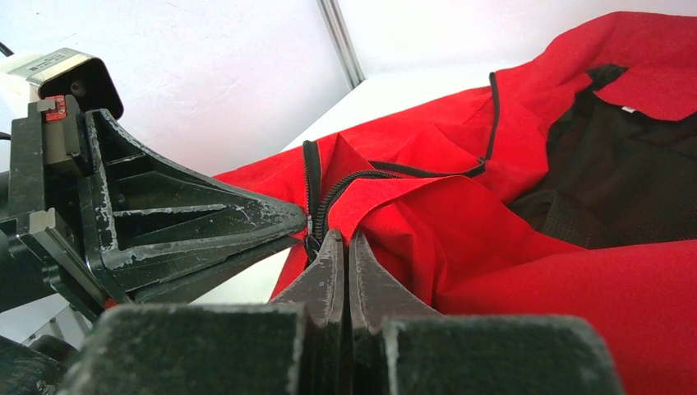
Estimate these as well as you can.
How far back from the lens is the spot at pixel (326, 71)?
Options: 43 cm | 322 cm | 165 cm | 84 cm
84 cm
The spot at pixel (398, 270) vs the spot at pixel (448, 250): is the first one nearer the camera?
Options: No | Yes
Yes
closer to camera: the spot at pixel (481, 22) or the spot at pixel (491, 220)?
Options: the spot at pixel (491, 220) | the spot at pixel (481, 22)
the spot at pixel (491, 220)
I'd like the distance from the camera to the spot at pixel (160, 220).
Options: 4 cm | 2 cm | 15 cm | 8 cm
15 cm
